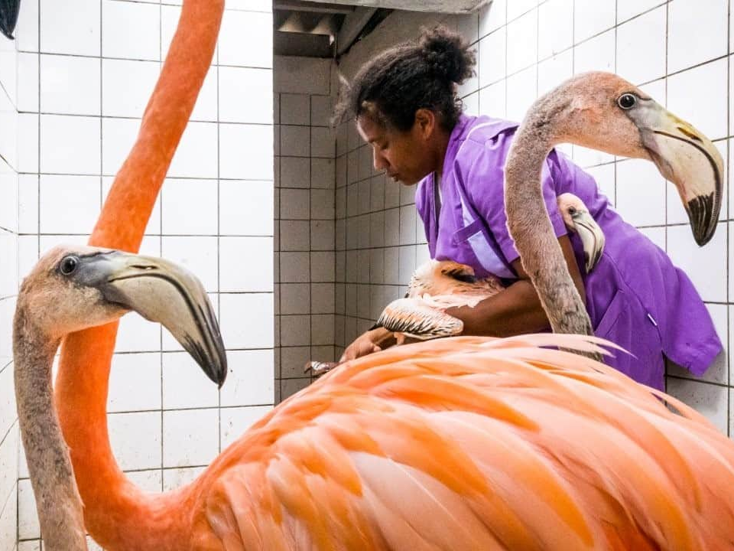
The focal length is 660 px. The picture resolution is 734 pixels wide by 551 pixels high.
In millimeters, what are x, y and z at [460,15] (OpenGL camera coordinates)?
(353, 980, -2501)

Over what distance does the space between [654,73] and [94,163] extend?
157 cm

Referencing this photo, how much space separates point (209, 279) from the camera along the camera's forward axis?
2074 millimetres

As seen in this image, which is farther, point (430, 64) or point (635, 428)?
point (430, 64)

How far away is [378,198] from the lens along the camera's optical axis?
353cm

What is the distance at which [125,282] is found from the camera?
0.69 meters

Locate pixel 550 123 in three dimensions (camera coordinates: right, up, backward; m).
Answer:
(0.31, 0.26, -1.12)

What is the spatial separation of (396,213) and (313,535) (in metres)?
2.67

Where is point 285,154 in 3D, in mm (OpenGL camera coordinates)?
(-517, 769, -4189)

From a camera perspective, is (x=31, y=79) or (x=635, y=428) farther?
(x=31, y=79)

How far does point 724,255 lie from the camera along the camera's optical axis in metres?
1.46

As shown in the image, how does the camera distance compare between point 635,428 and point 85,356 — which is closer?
point 635,428

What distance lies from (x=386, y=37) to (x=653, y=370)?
2277 millimetres

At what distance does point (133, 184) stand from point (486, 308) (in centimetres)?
68

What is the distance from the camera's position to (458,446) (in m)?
0.67

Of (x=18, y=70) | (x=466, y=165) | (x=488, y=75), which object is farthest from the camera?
(x=488, y=75)

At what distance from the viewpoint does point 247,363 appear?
213 centimetres

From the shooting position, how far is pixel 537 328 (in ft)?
4.40

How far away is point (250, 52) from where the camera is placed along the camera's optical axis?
211 centimetres

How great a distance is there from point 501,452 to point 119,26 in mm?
1828

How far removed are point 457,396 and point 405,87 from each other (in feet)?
3.49

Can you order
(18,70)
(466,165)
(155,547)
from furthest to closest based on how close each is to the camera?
1. (18,70)
2. (466,165)
3. (155,547)

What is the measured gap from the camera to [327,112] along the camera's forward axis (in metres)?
4.20
